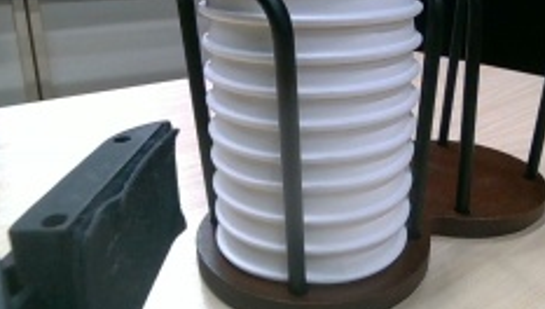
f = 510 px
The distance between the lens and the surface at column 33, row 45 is 134 centimeters.
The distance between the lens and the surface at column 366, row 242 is 20 centimeters.
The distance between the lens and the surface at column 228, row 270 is 21 centimeters.
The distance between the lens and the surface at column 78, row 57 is 141 centimeters.
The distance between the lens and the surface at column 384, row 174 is 19 centimeters.
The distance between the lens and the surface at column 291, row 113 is 16 centimeters.
